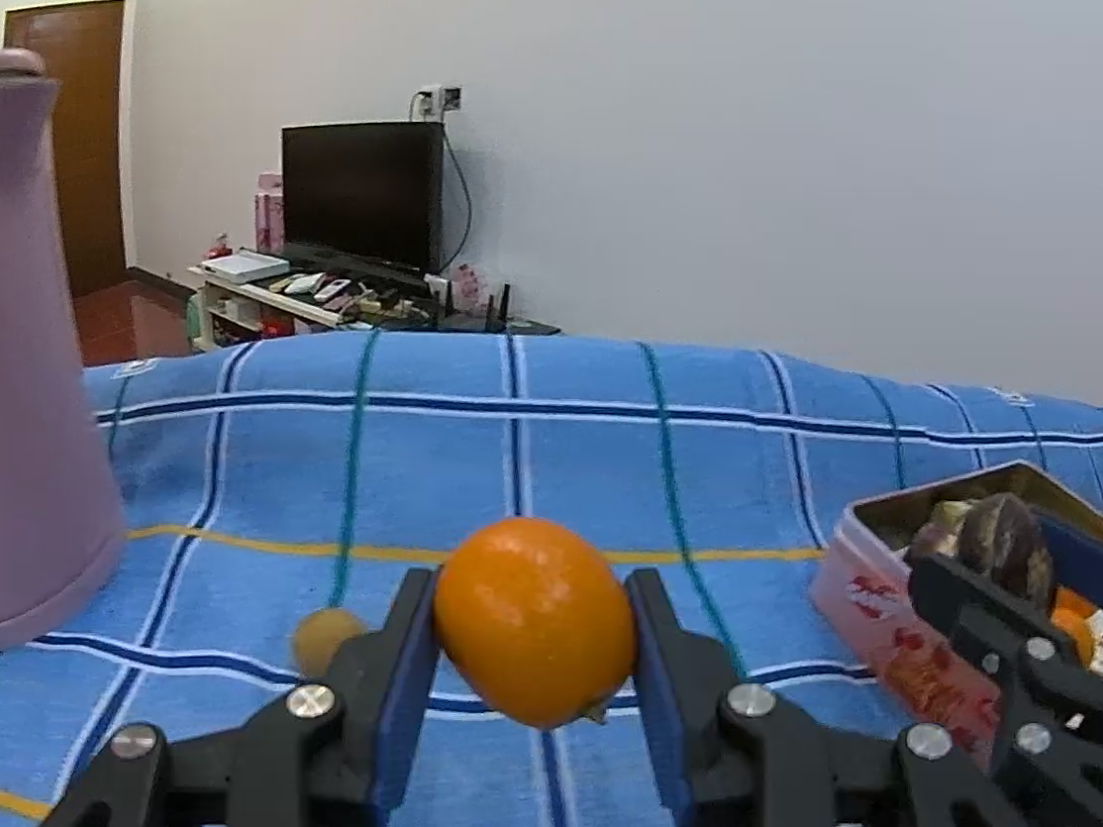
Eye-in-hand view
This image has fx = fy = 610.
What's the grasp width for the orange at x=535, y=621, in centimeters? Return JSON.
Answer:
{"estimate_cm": 3.2}
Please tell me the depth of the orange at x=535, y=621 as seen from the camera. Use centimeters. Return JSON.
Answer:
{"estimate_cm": 9.6}
